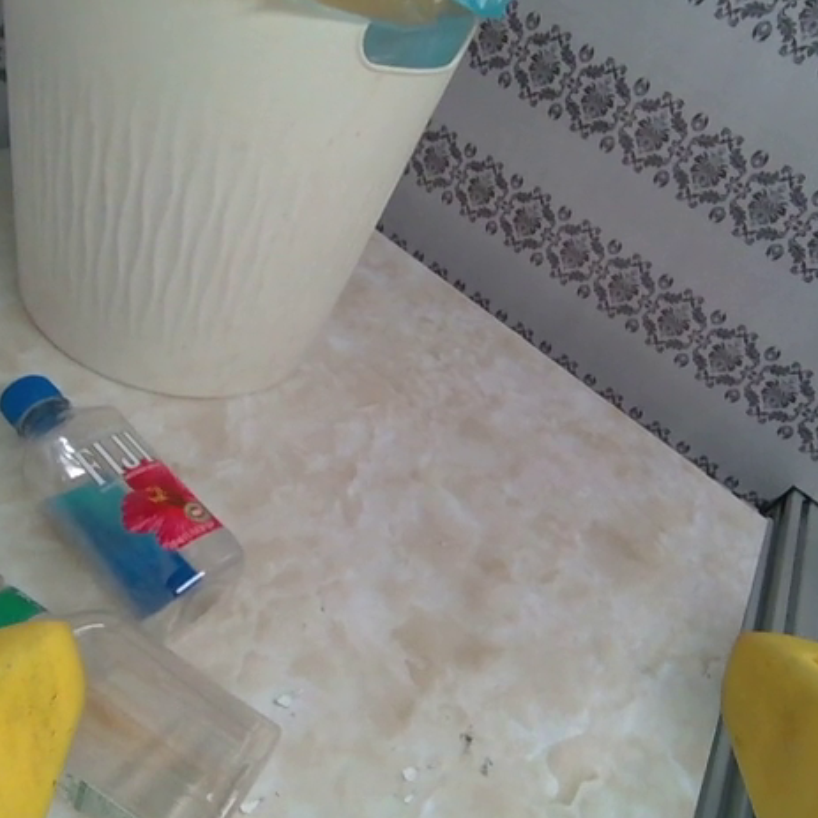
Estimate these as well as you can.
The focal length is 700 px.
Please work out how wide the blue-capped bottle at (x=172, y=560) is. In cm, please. 6.1
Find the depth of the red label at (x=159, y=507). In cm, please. 33.2
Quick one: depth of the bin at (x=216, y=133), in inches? 12.9
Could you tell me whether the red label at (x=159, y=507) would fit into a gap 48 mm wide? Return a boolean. true
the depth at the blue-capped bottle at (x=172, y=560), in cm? 32.1
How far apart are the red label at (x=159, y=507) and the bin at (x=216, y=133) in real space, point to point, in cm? 18.0
